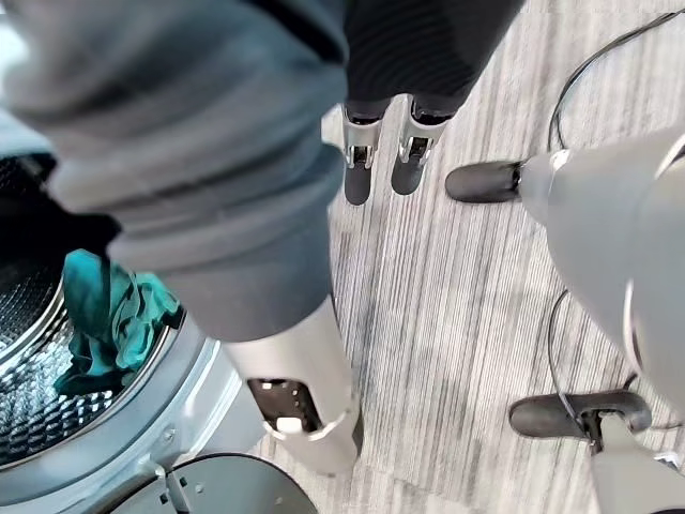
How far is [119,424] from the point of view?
36.3 cm

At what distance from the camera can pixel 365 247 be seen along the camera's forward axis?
0.61 meters

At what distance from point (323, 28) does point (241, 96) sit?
0.02 metres

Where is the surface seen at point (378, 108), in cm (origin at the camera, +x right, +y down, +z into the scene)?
(1.7, -5.4, 11.2)

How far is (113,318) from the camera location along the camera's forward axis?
394 millimetres

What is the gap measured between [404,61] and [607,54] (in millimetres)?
603

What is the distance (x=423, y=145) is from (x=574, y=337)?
52.3 centimetres

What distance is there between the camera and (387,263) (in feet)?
1.97

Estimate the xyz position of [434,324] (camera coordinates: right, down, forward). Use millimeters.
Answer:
(185, 90, 582)

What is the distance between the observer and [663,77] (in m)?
0.45

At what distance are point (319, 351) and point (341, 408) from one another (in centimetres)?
1.7

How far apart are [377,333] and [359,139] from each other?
51.5 centimetres

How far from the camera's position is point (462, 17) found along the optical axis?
6.2cm

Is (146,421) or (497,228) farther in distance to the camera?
(497,228)

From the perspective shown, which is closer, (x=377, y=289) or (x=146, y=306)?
(x=146, y=306)

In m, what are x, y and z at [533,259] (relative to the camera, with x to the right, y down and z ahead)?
(0.318, -0.020, 0.522)

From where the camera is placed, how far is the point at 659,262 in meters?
0.17

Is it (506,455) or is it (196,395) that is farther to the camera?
(506,455)

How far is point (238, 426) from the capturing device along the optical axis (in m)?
0.47

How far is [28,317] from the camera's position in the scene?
0.43 m

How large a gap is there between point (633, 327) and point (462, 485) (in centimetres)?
53.4
